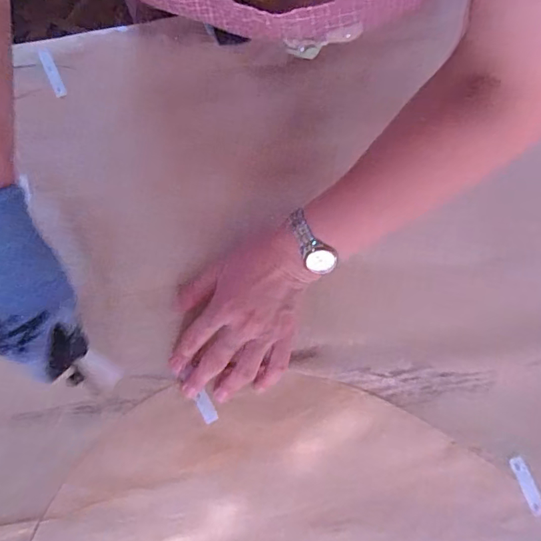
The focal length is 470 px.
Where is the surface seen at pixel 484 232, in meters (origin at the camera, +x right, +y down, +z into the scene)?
(0.210, -0.048, 0.523)

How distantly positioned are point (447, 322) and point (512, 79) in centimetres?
24.9

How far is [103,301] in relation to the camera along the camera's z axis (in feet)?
1.473

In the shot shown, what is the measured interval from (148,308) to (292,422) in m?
0.170

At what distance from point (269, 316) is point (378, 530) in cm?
20.4

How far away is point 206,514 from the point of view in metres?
0.453

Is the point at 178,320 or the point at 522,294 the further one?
the point at 522,294

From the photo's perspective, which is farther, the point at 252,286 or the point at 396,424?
the point at 396,424

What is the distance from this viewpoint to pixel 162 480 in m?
0.450

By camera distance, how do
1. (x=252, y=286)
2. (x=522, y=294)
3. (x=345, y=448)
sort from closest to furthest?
(x=252, y=286), (x=345, y=448), (x=522, y=294)

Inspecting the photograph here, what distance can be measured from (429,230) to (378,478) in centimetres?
23.6

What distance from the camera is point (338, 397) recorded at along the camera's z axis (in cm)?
47.8

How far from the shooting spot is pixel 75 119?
48.6 centimetres

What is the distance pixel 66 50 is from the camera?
0.494m

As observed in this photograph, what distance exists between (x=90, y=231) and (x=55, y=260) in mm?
112

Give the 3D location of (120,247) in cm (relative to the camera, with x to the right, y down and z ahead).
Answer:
(-15.7, -2.7, 46.6)

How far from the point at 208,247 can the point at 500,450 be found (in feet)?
1.041

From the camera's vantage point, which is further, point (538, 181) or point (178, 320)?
point (538, 181)

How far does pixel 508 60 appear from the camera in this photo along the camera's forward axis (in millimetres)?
316

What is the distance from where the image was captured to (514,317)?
51.6 cm

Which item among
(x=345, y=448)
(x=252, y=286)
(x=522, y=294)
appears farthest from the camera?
(x=522, y=294)

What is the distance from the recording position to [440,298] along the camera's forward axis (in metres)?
0.502

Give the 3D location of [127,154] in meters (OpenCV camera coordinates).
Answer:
(-0.164, -0.133, 0.496)
